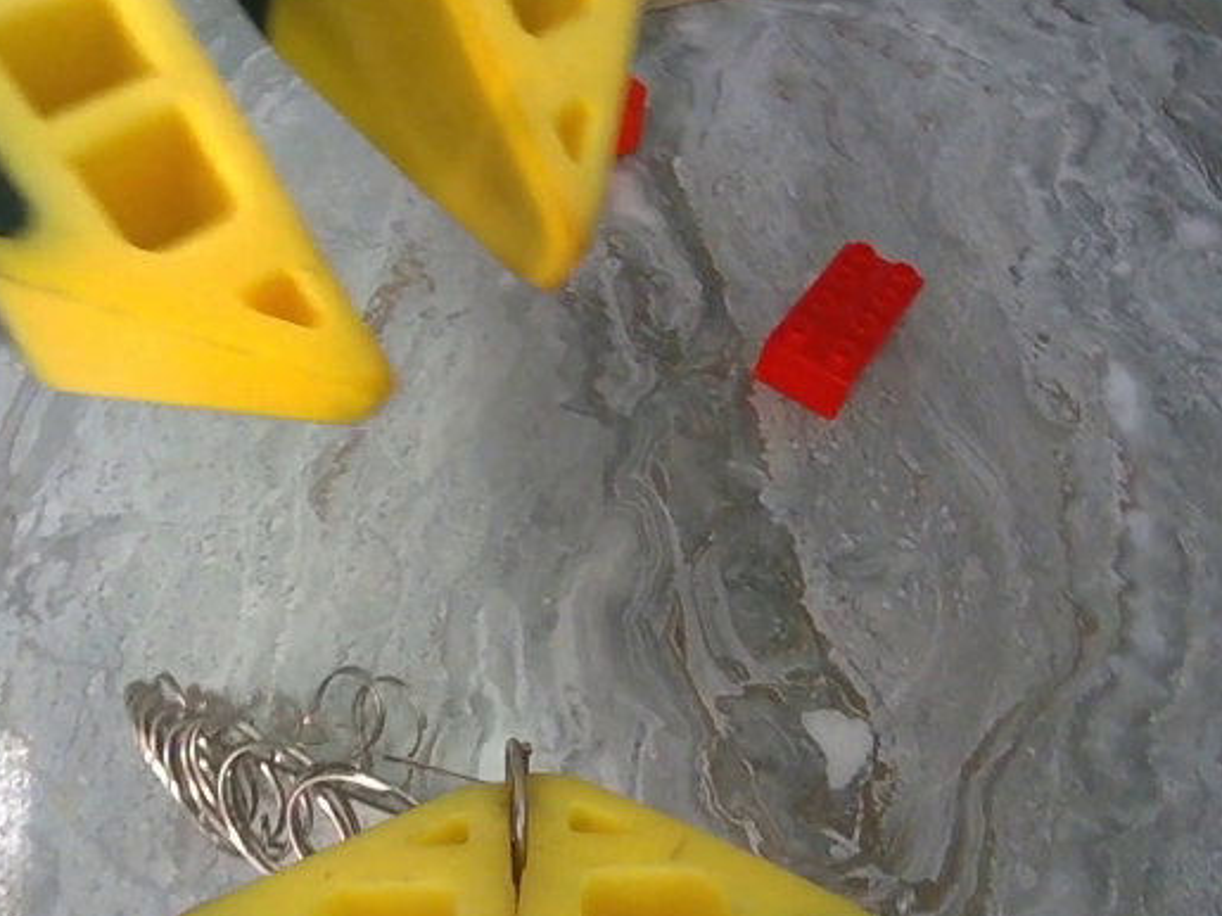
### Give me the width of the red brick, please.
I'd estimate 1.3 inches.

